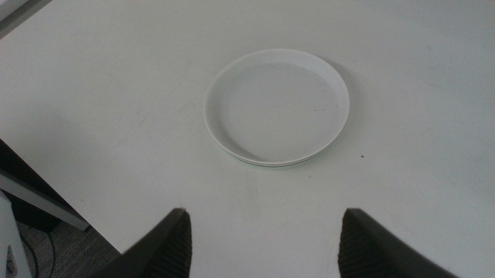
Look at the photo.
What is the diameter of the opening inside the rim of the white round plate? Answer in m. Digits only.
0.18
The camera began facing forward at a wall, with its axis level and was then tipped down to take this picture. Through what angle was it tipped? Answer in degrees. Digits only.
60
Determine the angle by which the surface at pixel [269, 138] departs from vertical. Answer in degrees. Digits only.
89
